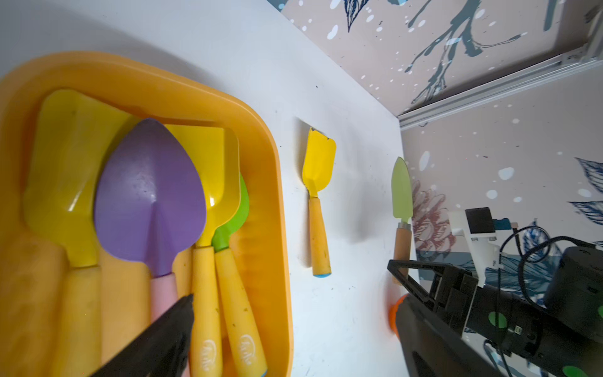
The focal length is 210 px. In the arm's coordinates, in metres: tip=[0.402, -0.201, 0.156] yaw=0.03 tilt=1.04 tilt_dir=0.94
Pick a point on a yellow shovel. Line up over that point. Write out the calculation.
Yellow shovel: at (319, 161)
Spot straight below the gripper: (188, 278)
Error right in the picture: about 0.172 m
Error up in the picture: about 0.147 m
Picture right, in the arm's axes = (cos(yaw), sin(yaw)) = (cos(0.03), sin(0.03)) = (1.000, 0.030)
Picture up, in the arm's axes = (-sin(yaw), cos(yaw)) = (-0.030, 1.000)
Move = error right * picture right + error up * picture up = 0.172 * (1.000, 0.030) + 0.147 * (-0.030, 1.000) = (0.168, 0.152) m
Goal = tip + move = (0.402, -0.201) + (0.168, 0.152) = (0.570, -0.049) m
Distance to move = sqrt(0.168^2 + 0.152^2) = 0.227 m
Lined up before moving (within 0.02 m)? 0.227 >= 0.02, so no
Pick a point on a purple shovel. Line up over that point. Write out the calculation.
Purple shovel: at (149, 206)
Spot straight below the gripper: (188, 278)
Error right in the picture: about -0.039 m
Error up in the picture: about 0.052 m
Picture right, in the arm's axes = (cos(yaw), sin(yaw)) = (cos(0.03), sin(0.03)) = (1.000, 0.030)
Picture up, in the arm's axes = (-sin(yaw), cos(yaw)) = (-0.030, 1.000)
Move = error right * picture right + error up * picture up = -0.039 * (1.000, 0.030) + 0.052 * (-0.030, 1.000) = (-0.041, 0.051) m
Goal = tip + move = (0.402, -0.201) + (-0.041, 0.051) = (0.361, -0.150) m
Distance to move = sqrt((-0.041)^2 + 0.051^2) = 0.065 m
Lined up before moving (within 0.02 m)? 0.065 >= 0.02, so no
